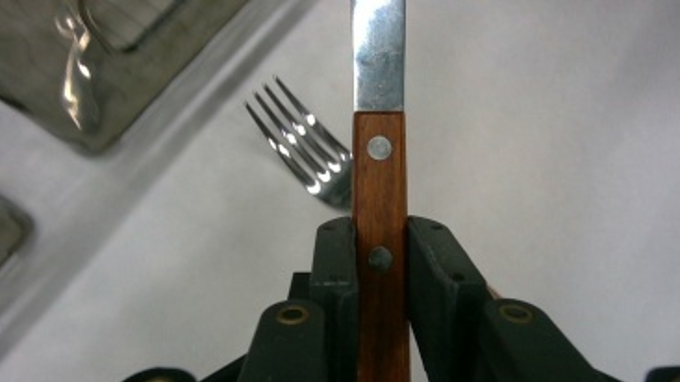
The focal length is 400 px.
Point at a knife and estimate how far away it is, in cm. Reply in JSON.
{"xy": [380, 186], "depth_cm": 8.6}
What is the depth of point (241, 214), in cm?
16.5
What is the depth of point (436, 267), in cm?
7.4
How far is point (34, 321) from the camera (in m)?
0.150
